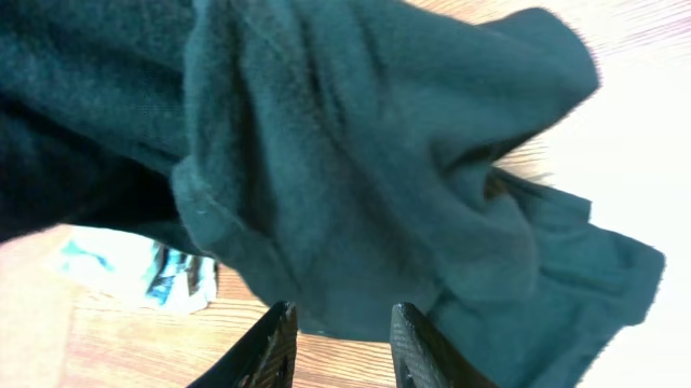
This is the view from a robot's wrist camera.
Checking: how far is pixel (596, 128) from my camera right now (cm)? Just the number. -> 28
From this vantage point, how far off is pixel (581, 113) (cm)? Just the number. -> 29
From where this photo was taken, how far away is pixel (211, 273) (cm)? Just the number. -> 46
i need the depth for pixel (624, 115)
In cm, please. Just the number. -> 27
Which has more distance from the camera: pixel (62, 334) or pixel (198, 359)? -> pixel (62, 334)
Camera distance of pixel (689, 236) (cm)? Just the number. -> 24
Could you tell me how far apart pixel (624, 115) and pixel (581, 113) really are (cm)? Just the number. -> 3
Report the point-to-point distance between pixel (211, 273) and pixel (596, 128). In cm, please. Just the number. -> 45
